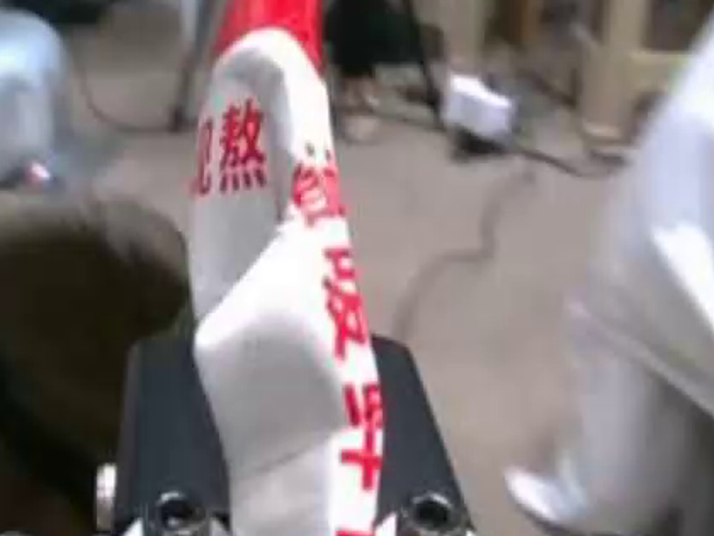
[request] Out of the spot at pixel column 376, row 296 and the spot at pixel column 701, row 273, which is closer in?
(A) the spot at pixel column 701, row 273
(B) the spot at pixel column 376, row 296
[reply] A
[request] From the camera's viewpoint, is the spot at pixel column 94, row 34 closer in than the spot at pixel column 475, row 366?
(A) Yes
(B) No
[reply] B
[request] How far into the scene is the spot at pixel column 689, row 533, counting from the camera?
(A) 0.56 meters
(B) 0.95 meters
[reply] B
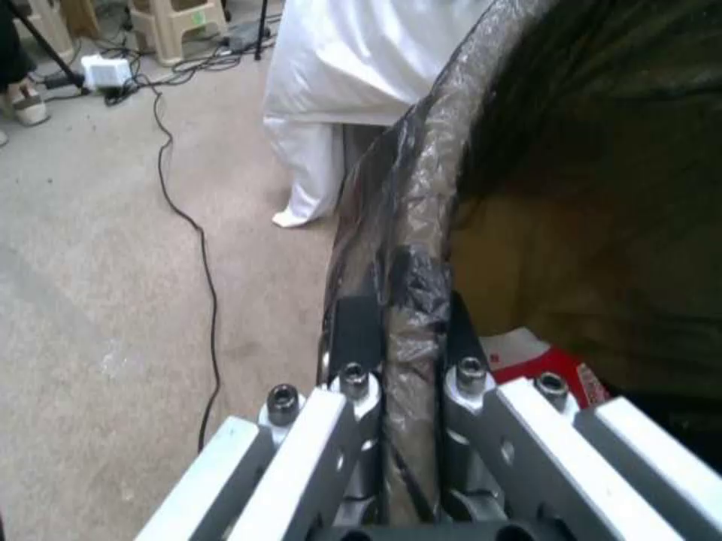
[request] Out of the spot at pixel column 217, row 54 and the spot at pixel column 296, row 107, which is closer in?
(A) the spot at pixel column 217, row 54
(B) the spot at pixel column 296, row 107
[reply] B
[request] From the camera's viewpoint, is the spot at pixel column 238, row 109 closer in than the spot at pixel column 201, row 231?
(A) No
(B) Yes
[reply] A
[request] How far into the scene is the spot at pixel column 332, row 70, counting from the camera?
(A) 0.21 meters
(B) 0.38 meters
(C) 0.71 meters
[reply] C
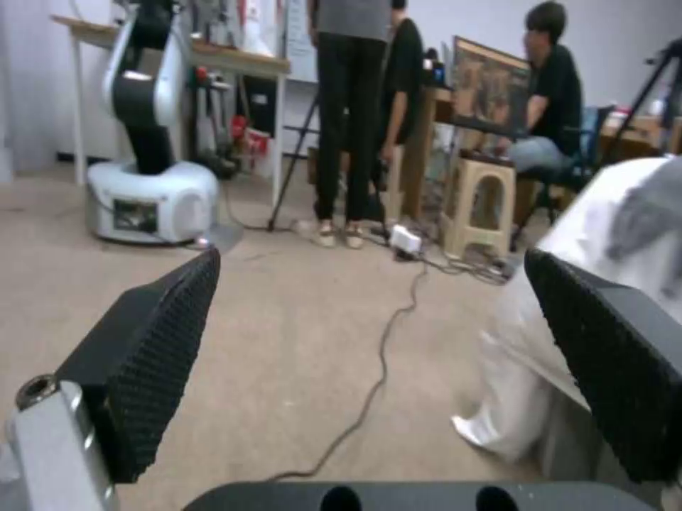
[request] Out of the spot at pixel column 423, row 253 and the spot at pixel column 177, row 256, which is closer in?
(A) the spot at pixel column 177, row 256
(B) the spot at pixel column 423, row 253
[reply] A
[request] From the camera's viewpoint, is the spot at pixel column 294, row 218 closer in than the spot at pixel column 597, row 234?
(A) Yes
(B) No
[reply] B
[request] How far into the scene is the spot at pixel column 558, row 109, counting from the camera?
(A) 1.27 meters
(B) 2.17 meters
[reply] B
